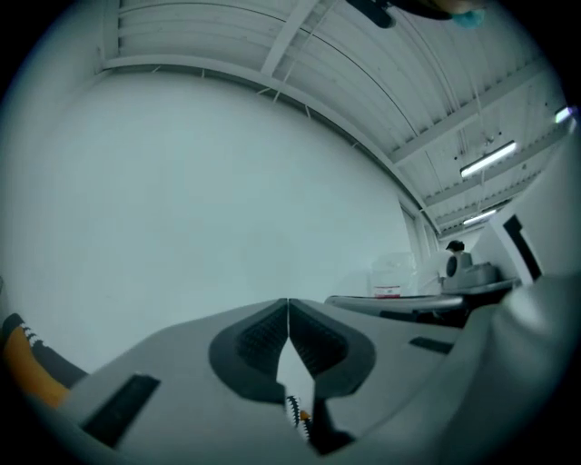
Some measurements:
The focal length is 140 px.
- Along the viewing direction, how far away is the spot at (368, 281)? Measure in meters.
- Approximately 0.778 m.
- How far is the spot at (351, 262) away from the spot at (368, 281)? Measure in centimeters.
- That's roughly 20.0 cm.
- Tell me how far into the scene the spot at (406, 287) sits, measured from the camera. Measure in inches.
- It's about 21.4 in away.
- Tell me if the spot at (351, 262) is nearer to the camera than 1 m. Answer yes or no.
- yes
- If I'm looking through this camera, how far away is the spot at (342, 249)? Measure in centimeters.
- Somewhere near 73.2 cm.
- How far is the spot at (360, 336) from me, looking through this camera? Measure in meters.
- 0.051 m from the camera.
